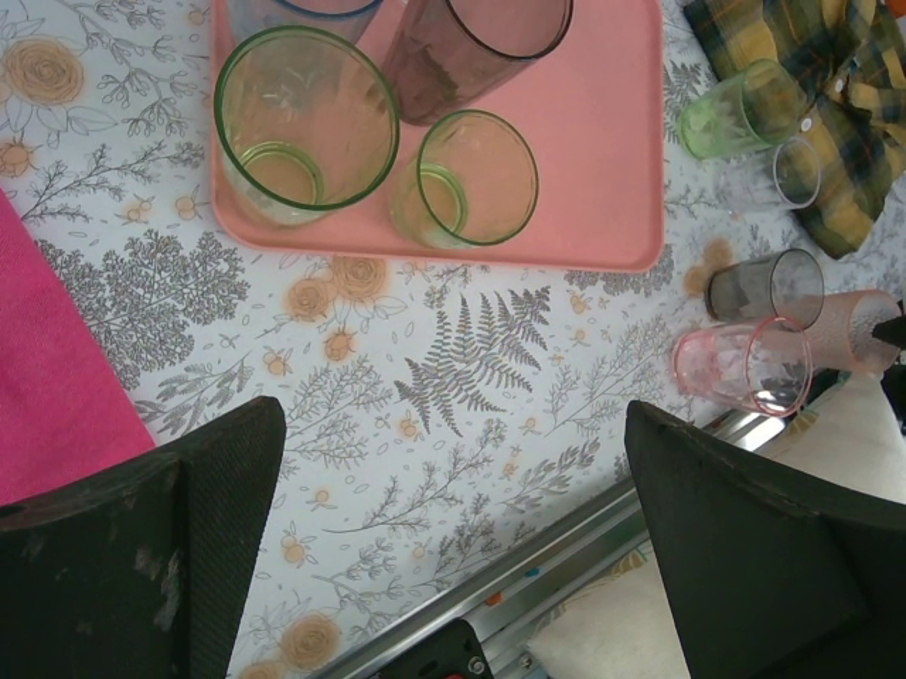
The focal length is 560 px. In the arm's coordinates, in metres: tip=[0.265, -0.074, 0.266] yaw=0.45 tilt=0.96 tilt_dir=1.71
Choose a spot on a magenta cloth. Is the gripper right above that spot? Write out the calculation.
Magenta cloth: at (71, 423)
Spot straight below the gripper: (309, 376)
Offset right in the picture ≈ -0.138 m
Offset up in the picture ≈ -0.026 m
Picture right, in the arm's axes = (cos(yaw), sin(yaw)) = (cos(0.45), sin(0.45)) = (0.900, 0.435)
Picture up, in the arm's axes = (-sin(yaw), cos(yaw)) = (-0.435, 0.900)
Move = offset right × picture right + offset up × picture up = -0.138 × (0.900, 0.435) + (-0.026) × (-0.435, 0.900) = (-0.113, -0.083) m
New position = tip + move = (0.265, -0.074) + (-0.113, -0.083) = (0.152, -0.157) m
Length of the move = √((-0.113)² + (-0.083)²) = 0.140 m
Lined up (within 0.02 m)? 0.140 ≥ 0.02, so no
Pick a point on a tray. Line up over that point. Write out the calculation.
Tray: at (586, 106)
Spot straight below the gripper: (309, 376)
Offset right in the picture ≈ 0.235 m
Offset up in the picture ≈ 0.231 m
Picture right, in the arm's axes = (cos(yaw), sin(yaw)) = (cos(0.45), sin(0.45)) = (0.900, 0.435)
Picture up, in the arm's axes = (-sin(yaw), cos(yaw)) = (-0.435, 0.900)
Move = offset right × picture right + offset up × picture up = 0.235 × (0.900, 0.435) + 0.231 × (-0.435, 0.900) = (0.111, 0.310) m
New position = tip + move = (0.265, -0.074) + (0.111, 0.310) = (0.376, 0.236) m
Length of the move = √(0.111² + 0.310²) = 0.329 m
Lined up to begin with (within 0.02 m)? 0.329 ≥ 0.02, so no
